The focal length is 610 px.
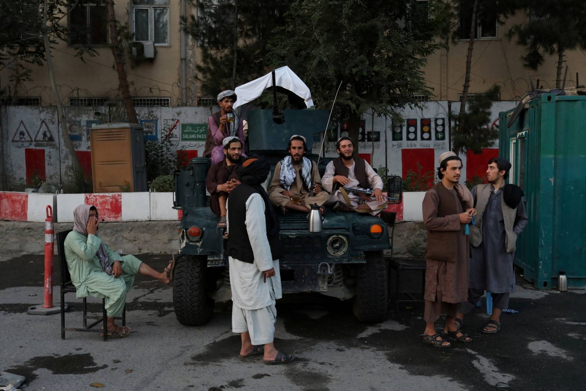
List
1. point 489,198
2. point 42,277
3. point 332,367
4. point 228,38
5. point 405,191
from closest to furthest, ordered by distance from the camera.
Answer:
point 332,367 → point 489,198 → point 42,277 → point 405,191 → point 228,38

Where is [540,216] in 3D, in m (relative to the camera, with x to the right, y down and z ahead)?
(3.19, 0.27, 7.93)

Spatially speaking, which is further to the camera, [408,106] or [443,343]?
[408,106]

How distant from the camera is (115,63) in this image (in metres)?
15.9

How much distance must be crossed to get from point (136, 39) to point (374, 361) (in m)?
14.2

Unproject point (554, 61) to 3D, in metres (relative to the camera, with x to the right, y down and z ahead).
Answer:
(6.97, -3.57, 16.38)

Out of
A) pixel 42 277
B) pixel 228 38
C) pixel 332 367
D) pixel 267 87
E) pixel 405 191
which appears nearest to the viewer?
pixel 332 367

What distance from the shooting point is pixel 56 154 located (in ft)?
52.2

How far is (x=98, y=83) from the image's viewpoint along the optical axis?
1703cm

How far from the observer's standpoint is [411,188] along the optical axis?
38.1 ft

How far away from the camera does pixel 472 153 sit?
15.4 m

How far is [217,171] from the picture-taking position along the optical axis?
6.48m

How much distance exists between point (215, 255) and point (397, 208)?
487cm

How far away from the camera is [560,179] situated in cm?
796

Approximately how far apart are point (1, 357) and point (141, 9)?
13.5 metres

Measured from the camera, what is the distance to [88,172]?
1573cm

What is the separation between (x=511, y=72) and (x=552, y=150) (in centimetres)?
946

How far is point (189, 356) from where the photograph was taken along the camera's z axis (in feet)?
17.8

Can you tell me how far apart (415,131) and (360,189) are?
9.22 metres

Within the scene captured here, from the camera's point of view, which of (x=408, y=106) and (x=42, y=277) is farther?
(x=408, y=106)

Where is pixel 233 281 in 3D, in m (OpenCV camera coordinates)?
(-0.51, 0.73, 5.21)

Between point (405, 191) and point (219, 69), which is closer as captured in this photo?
point (405, 191)

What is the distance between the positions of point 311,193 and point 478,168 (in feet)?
32.4
